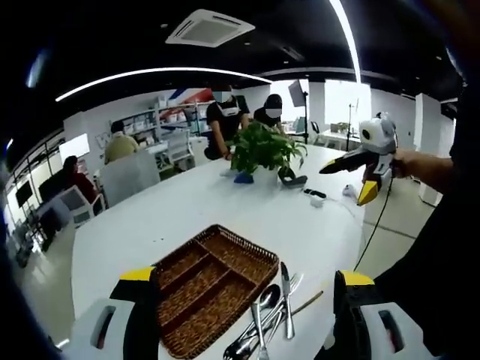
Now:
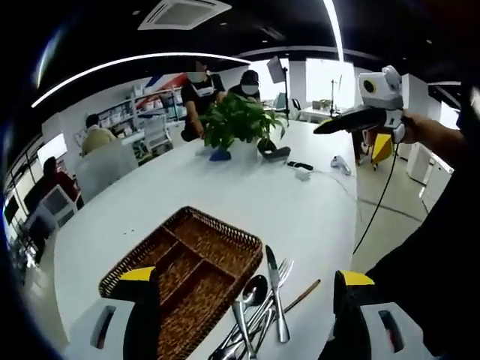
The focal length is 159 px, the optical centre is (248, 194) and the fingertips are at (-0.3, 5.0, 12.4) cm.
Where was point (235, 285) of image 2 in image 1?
[256, 290]
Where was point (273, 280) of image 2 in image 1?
[285, 289]
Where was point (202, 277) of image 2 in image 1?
[228, 283]
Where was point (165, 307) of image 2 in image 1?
[193, 306]
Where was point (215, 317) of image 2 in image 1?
[236, 315]
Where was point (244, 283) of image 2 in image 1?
[261, 289]
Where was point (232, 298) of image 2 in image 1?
[251, 301]
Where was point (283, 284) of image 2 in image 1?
[293, 292]
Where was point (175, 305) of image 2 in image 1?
[201, 305]
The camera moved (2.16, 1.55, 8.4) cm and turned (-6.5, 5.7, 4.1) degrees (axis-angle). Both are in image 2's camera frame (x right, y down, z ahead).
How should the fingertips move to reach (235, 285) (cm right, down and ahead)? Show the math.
In image 1: (256, 290)
Lens distortion: too large to triangulate
Estimated depth ≈ 24.5 cm
Right of the camera ≈ -2.3 cm
Down from the camera ≈ 15.8 cm
From the fingertips = (right, down, depth) − fingertips = (-2.3, 15.8, 24.5) − (-0.3, 5.0, 12.4) = (-2.0, 10.8, 12.1) cm
If I closed now, would that point be between the fingertips? no
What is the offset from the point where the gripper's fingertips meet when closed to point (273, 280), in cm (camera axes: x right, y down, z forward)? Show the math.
In image 1: (285, 289)
Lens distortion: too large to triangulate
Estimated depth ≈ 28.7 cm
Right of the camera ≈ 5.0 cm
Down from the camera ≈ 17.5 cm
From the fingertips = (right, down, depth) − fingertips = (5.0, 17.5, 28.7) − (-0.3, 5.0, 12.4) = (5.3, 12.5, 16.3) cm
If I closed now, would that point be between the fingertips? no
